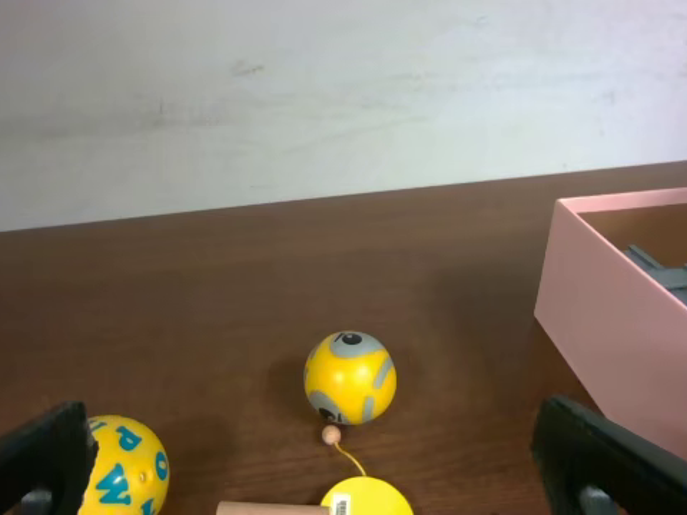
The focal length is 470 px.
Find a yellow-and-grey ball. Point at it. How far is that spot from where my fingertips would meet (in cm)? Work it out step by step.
Where the fingertips would meet: pixel (314, 423), depth ≈ 9.5 cm
Yellow-and-grey ball: pixel (349, 371), depth ≈ 26.8 cm
Ahead = object depth - fingertip depth = 26.8 - 9.5 = 17.3 cm
Right of the fingertips ≈ 1.9 cm
Down from the fingertips ≈ 3.1 cm
Straight-line distance = √(ahead² + right² + down²) = √(17.3² + 1.9² + 3.1²) = 17.7 cm
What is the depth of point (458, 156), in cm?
61.0
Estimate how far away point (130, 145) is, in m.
0.575
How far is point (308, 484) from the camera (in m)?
0.266
